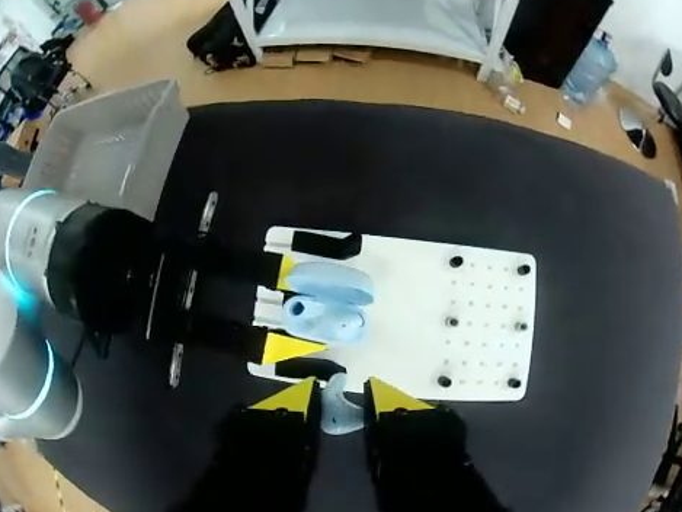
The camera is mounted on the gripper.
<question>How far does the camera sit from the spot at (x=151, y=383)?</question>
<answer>30 centimeters.</answer>
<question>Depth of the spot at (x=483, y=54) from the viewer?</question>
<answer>108 centimeters.</answer>
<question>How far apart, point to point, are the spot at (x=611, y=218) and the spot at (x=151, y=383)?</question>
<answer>64 centimeters.</answer>
